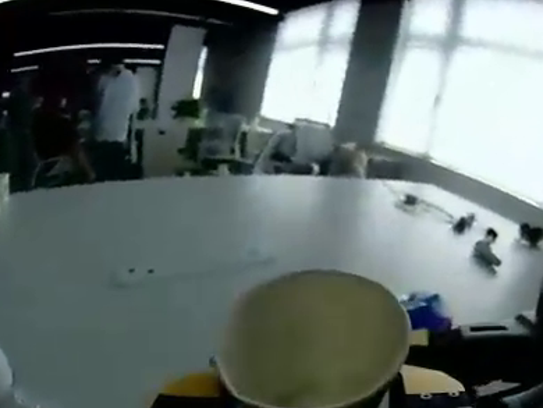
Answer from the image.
Camera distance of the white paper cup located at <312, 347>? Report lengths in millimeters. Just the number.
119
Point <339, 355> or the white table located at <80, 279>, farther from camera?
white table located at <80, 279>
what depth is point <479, 339> at
Report lengths in millimeters. Just the number.
126
What's the depth of point <144, 315> in this frame? Report lengths in millimeters. Just the number.
344
checking depth order, point <430, 403> or point <139, 325> nearer the camera?
point <430, 403>
Depth estimate for point <229, 48>, please. Report lengths in millimeters. Just the number.
5424
What distance is point <93, 344> from the camera at? Report lengths in millimeters. Just the number.
276
